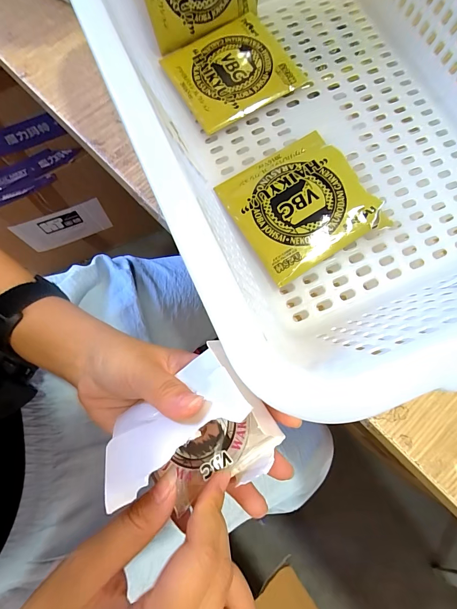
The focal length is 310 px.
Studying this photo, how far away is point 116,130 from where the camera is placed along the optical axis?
268mm

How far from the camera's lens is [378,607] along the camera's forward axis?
0.784m

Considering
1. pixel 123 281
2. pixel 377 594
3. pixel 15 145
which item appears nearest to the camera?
pixel 123 281

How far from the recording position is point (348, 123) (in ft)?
0.791

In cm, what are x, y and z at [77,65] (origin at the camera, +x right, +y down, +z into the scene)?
(-13.9, -22.0, 28.9)

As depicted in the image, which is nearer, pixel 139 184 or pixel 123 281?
pixel 139 184

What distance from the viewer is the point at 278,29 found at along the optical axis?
10.34 inches

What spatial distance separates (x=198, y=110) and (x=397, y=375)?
0.239 m

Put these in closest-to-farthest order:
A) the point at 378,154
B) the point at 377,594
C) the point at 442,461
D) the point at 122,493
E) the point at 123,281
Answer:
1. the point at 122,493
2. the point at 442,461
3. the point at 378,154
4. the point at 123,281
5. the point at 377,594

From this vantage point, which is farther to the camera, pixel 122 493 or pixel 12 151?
pixel 12 151

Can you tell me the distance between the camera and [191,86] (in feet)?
0.810

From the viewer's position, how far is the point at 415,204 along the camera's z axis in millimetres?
224

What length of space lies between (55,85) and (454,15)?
32.0 centimetres

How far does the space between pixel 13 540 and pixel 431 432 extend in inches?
13.04

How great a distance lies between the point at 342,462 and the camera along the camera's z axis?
90.8cm

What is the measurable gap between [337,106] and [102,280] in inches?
12.94

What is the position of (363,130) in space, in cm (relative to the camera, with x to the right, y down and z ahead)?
(10.3, -13.3, 24.0)

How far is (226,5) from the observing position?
0.250 meters

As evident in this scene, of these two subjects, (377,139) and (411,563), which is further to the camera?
(411,563)

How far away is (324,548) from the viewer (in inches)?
32.86

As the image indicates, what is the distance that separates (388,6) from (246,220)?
8.61 inches

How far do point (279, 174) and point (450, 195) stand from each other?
12.3 cm

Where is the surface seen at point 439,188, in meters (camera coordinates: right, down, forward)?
(0.151, -0.083, 0.225)
